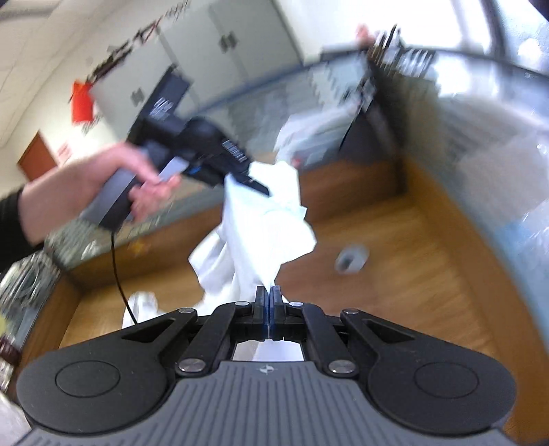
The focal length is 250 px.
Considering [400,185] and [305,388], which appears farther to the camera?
[400,185]

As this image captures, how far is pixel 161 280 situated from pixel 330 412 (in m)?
0.739

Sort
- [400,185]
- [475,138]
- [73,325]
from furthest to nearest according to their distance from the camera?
1. [73,325]
2. [400,185]
3. [475,138]

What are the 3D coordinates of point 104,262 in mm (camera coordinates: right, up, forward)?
(-542, -116, 728)

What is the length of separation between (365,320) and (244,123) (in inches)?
19.70

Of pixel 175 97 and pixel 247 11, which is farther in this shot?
pixel 247 11

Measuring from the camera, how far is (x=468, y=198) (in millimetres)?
271

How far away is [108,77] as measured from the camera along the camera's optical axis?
1.633 m

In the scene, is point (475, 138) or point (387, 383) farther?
point (475, 138)

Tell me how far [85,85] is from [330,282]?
2755 millimetres

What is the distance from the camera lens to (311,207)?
597mm

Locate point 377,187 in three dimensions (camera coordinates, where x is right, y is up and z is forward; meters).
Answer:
(0.264, 0.094, 0.551)

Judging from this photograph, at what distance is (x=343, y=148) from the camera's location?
51.2 centimetres

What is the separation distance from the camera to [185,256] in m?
0.695

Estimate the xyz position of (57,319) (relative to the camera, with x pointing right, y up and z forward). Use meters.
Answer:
(-0.802, -0.355, 0.683)

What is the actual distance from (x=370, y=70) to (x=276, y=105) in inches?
8.41

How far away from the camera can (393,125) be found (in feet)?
1.528

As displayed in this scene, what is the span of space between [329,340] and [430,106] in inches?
15.77

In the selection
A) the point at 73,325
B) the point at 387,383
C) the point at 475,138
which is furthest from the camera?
the point at 73,325

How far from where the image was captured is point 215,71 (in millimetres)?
1683

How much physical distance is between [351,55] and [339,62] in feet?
0.109

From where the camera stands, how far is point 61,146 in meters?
2.474

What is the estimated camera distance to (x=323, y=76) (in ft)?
1.427
